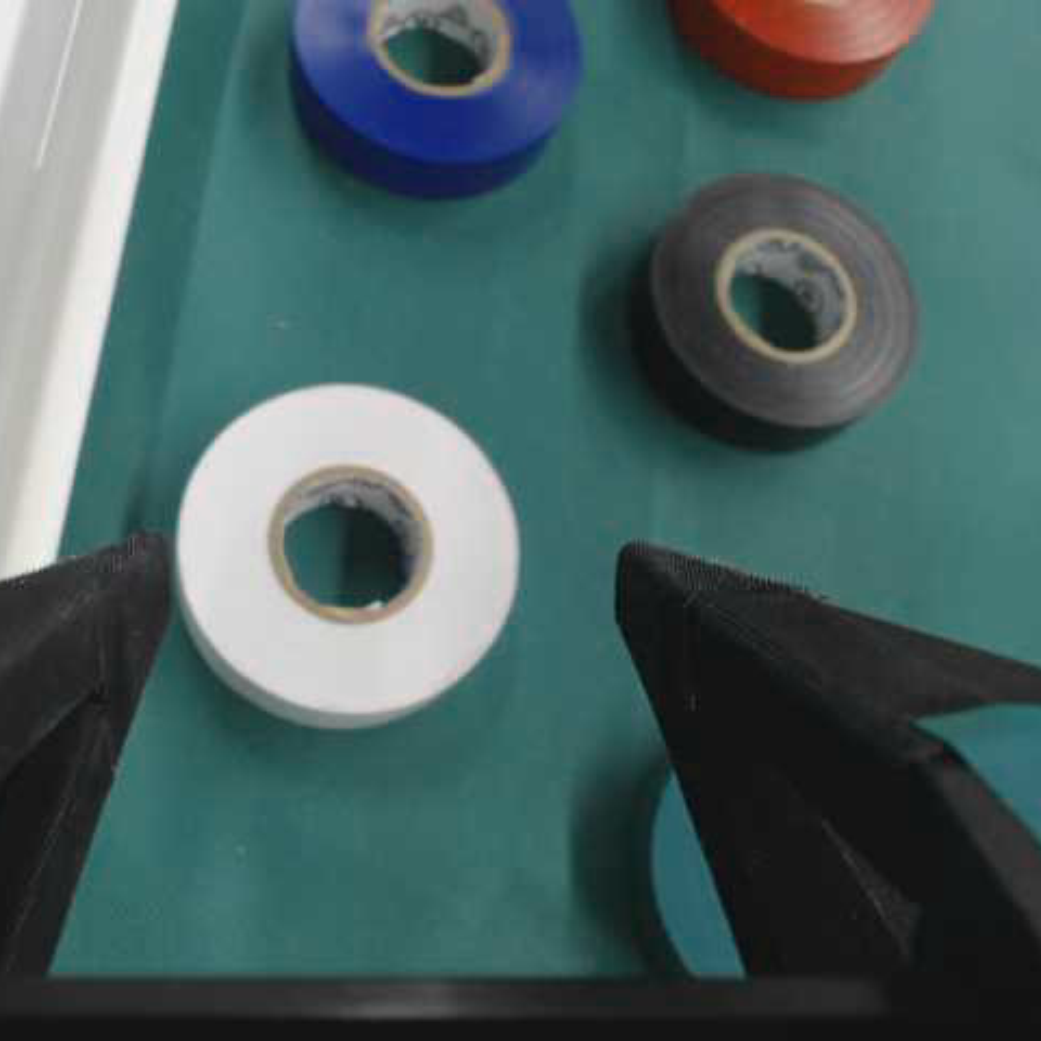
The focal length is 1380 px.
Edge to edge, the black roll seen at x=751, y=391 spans 3 in.
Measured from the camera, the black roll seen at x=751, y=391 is 13 in away.
